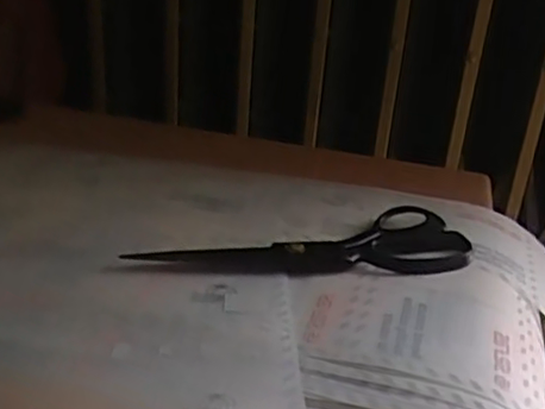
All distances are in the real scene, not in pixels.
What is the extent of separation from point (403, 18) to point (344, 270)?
0.44 m

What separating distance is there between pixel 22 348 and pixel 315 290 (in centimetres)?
18.6

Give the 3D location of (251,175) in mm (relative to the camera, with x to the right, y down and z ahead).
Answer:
(-19, -26, 607)

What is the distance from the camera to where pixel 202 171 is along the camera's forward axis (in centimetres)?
60.4

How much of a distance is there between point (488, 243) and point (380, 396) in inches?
8.37

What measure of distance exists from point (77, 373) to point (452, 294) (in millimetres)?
246

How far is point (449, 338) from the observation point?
15.92 inches

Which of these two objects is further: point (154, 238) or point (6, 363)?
point (154, 238)

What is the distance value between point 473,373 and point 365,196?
0.724ft

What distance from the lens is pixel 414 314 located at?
0.43m

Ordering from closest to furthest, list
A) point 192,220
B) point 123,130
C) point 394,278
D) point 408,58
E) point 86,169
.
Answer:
point 394,278, point 192,220, point 86,169, point 123,130, point 408,58

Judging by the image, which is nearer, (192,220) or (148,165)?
(192,220)

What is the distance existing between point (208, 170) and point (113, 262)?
0.585 feet

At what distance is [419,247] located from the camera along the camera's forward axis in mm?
497

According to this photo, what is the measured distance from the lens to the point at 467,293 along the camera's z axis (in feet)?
1.51

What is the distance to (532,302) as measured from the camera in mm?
488

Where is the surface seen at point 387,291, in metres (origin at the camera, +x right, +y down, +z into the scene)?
(0.076, 0.058, 0.453)

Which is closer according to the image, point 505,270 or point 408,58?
point 505,270

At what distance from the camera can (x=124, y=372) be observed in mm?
356

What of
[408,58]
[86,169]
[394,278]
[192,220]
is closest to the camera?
[394,278]

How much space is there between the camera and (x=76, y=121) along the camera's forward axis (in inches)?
28.00

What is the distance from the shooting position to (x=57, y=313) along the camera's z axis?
15.75 inches

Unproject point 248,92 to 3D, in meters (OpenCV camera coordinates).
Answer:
(-0.033, -0.150, 0.909)
